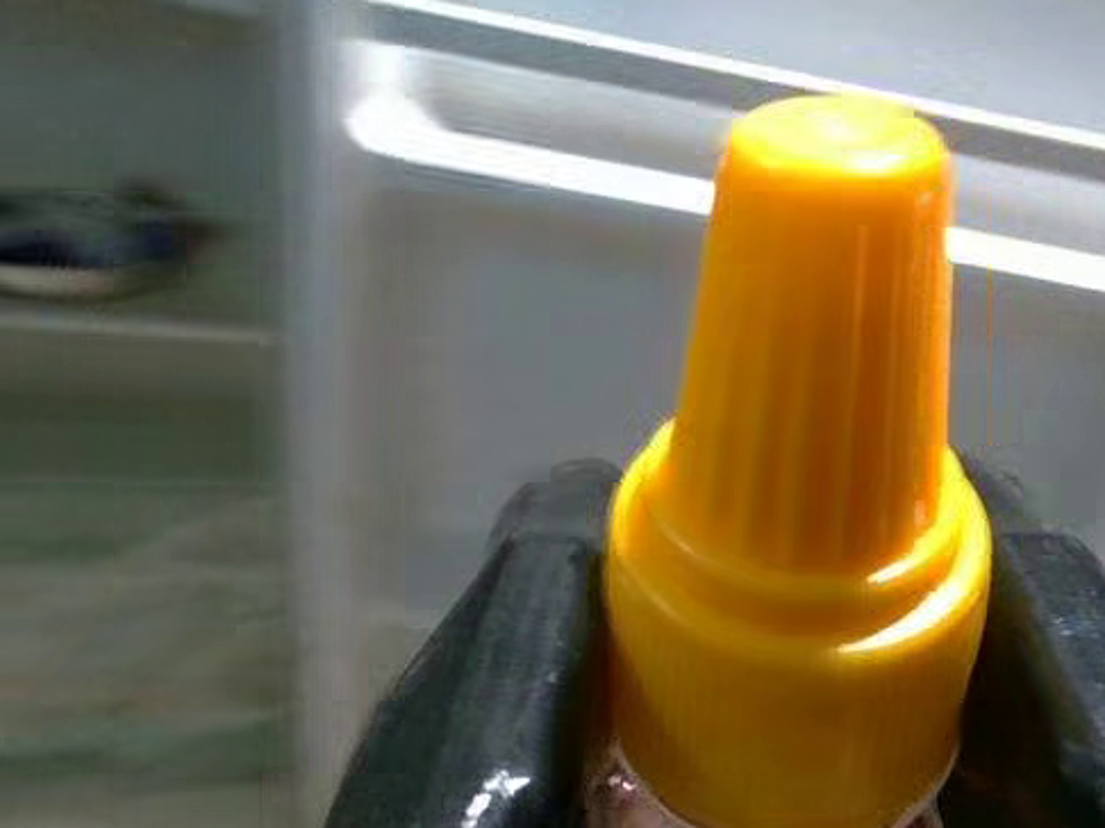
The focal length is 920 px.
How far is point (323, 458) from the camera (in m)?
0.373
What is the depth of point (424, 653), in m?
0.065
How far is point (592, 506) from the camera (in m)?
0.076
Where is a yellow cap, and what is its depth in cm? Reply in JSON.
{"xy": [799, 565], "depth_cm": 6.0}
